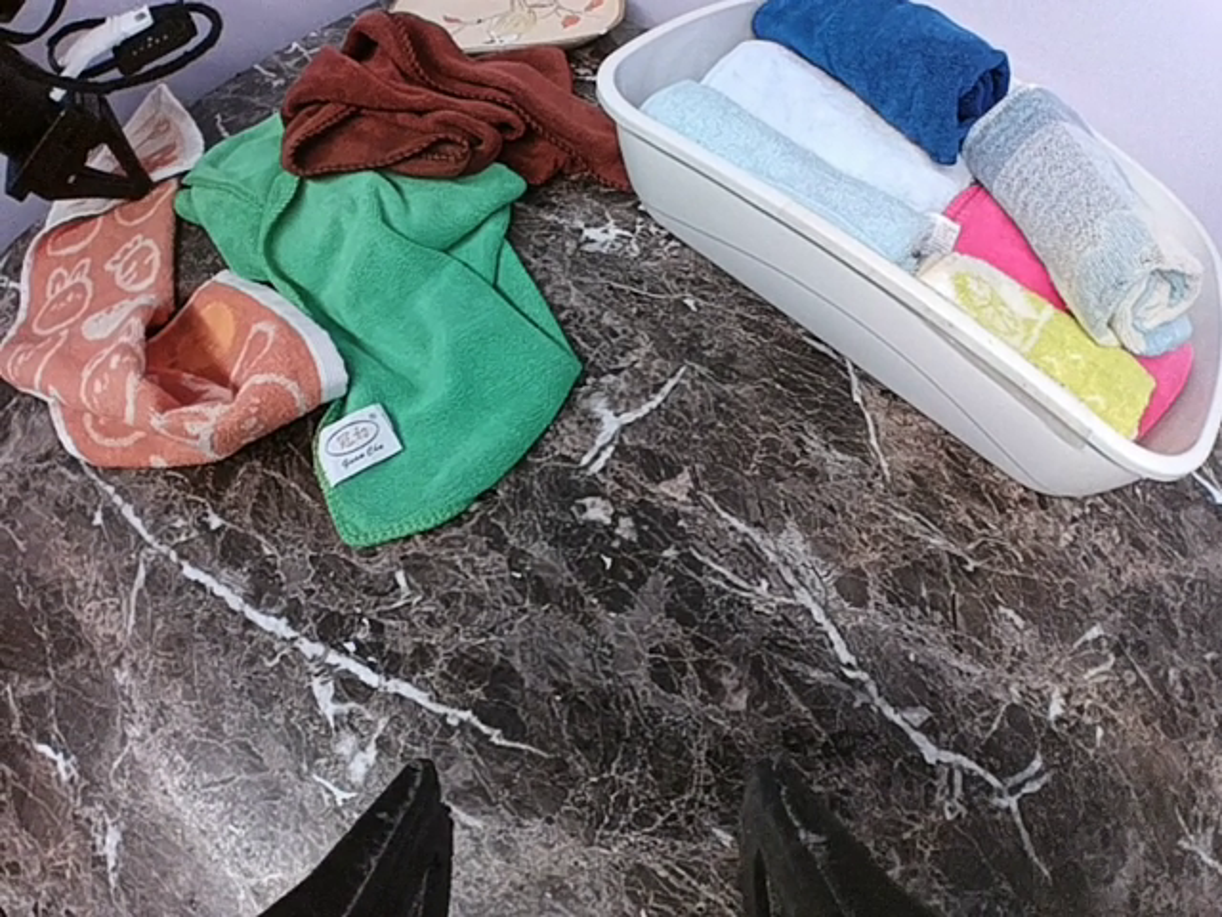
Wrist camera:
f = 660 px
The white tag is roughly 1.3 in across.
